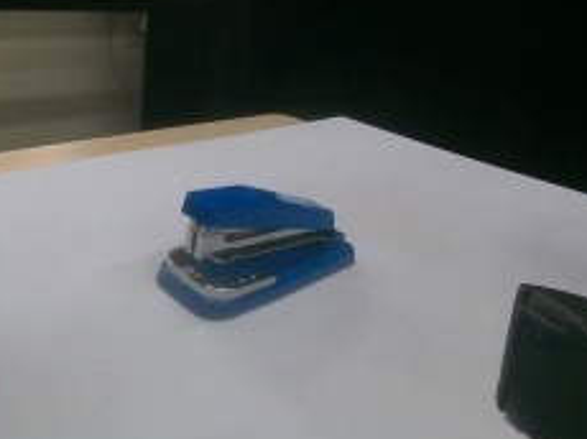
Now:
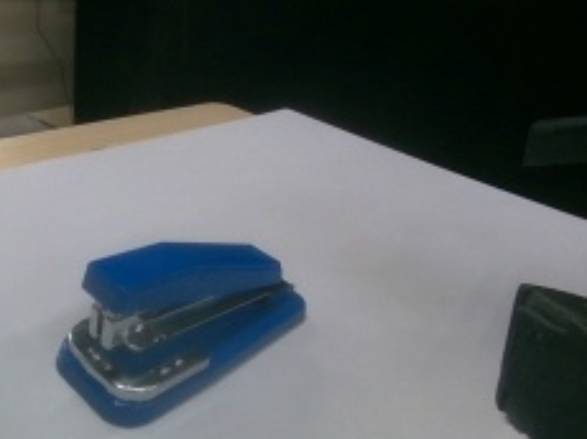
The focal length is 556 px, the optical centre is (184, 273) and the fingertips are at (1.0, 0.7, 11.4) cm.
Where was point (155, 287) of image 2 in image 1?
[237, 210]
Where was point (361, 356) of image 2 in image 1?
[402, 290]
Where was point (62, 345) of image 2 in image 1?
[160, 266]
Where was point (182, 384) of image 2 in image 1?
[255, 292]
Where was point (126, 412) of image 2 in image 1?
[211, 308]
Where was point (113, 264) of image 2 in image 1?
[205, 192]
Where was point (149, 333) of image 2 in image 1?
[229, 253]
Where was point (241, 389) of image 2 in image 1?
[301, 304]
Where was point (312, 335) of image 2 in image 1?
[361, 274]
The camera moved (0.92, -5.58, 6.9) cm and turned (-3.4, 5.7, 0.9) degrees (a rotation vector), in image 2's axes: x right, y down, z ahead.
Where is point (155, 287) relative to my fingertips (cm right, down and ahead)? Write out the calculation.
Match in image 1: (237, 210)
Lens distortion: small
Without the rotation = (237, 210) rotated by (3.4, -5.7, -0.9) degrees = (180, 176)
Disparity in y = 176 − 287 = -111 px
Pixels from centre = 176 − 273 = -97 px
Depth = (focal length × move down − pixels from centre × move ahead) / disparity = (556 × (-5.58) − (-97) × 6.9) / (-111) = (-3102.48 − (-669.3)) / (-111) = -2433.18 / (-111) = 21.9 cm
Right of the camera = (x − centre x) × depth / focal length = (155 − 184) × 21.9 / 556 = -1.1 cm
Down from the camera = (y − centre y) × depth / focal length = (287 − 273) × 21.9 / 556 = 0.6 cm
From the fingertips = (right, down, depth) − fingertips = (-1.1, 0.6, 21.9) − (1.0, 0.7, 11.4) = (-2.1, -0.1, 10.5) cm
Between the fingers? no
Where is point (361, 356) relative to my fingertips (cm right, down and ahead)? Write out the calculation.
Match in image 1: (402, 290)
Lens distortion: small
Without the rotation = (402, 290) rotated by (3.4, -5.7, -0.9) degrees = (340, 254)
Disparity in y = 254 − 356 = -102 px
Pixels from centre = 254 − 273 = -19 px
Depth = (focal length × move down − pixels from centre × move ahead) / disparity = (556 × (-5.58) − (-19) × 6.9) / (-102) = (-3102.48 − (-131.1)) / (-102) = -2971.38 / (-102) = 29.1 cm
Right of the camera = (x − centre x) × depth / focal length = (361 − 184) × 29.1 / 556 = 9.3 cm
Down from the camera = (y − centre y) × depth / focal length = (356 − 273) × 29.1 / 556 = 4.3 cm
From the fingertips = (right, down, depth) − fingertips = (9.3, 4.3, 29.1) − (1.0, 0.7, 11.4) = (8.3, 3.6, 17.7) cm
Between the fingers? no
